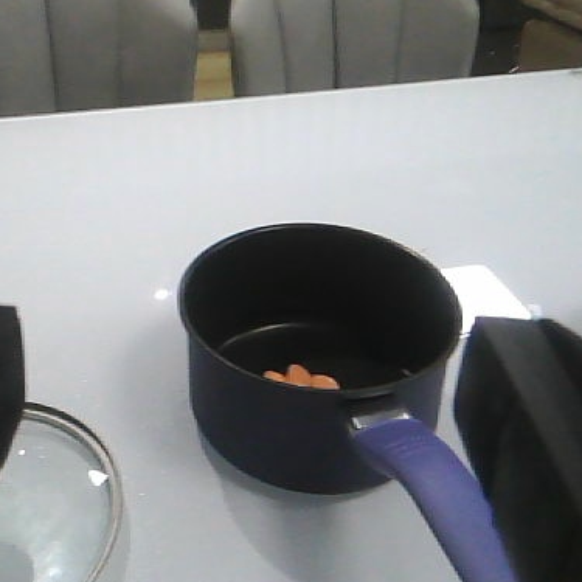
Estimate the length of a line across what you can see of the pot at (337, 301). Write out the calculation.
True size ≈ 13.6 cm
Edges: (212, 445), (440, 398)
Apparent size = √((440 − 212)² + (445 − 398)²) = 233 px
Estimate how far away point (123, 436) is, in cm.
47.6
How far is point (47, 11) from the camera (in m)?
1.352
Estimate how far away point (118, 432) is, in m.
0.478
